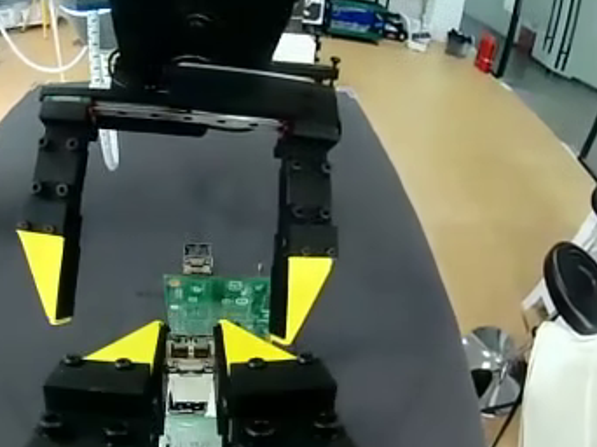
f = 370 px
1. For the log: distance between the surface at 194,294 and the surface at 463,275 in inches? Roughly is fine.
About 59 inches.
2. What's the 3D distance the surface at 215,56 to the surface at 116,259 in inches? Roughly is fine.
About 11 inches.
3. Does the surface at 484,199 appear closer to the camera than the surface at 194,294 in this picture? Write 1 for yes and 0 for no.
0
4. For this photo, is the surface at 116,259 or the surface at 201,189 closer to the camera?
The surface at 116,259.
